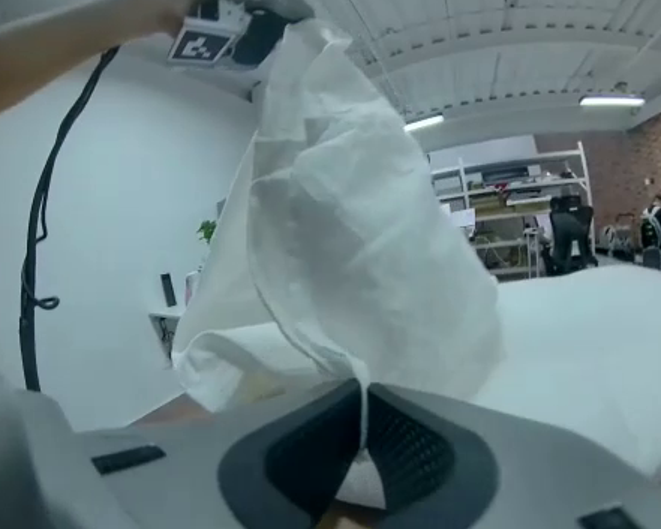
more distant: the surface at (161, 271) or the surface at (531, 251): the surface at (531, 251)
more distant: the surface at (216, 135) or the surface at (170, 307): the surface at (216, 135)
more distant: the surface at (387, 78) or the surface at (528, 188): the surface at (528, 188)
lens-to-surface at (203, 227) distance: 3.8 ft
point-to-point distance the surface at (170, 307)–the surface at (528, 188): 14.6 ft
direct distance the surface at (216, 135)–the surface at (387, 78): 6.0 ft
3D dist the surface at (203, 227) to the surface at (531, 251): 12.3 ft
